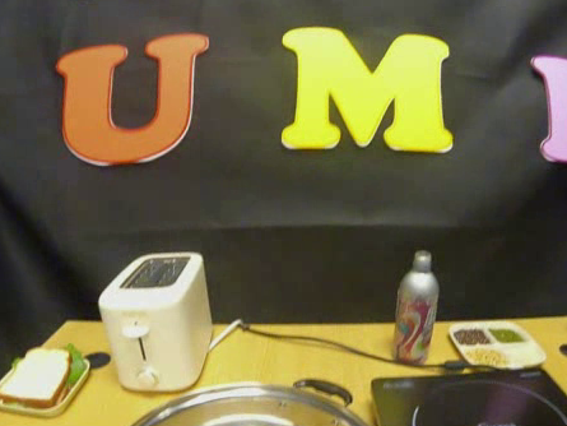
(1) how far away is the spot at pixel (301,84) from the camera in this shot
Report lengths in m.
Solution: 0.713 m.
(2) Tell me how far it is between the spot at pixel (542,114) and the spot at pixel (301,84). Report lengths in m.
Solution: 0.501 m.
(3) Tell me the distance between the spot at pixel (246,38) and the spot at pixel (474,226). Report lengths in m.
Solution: 0.599 m.
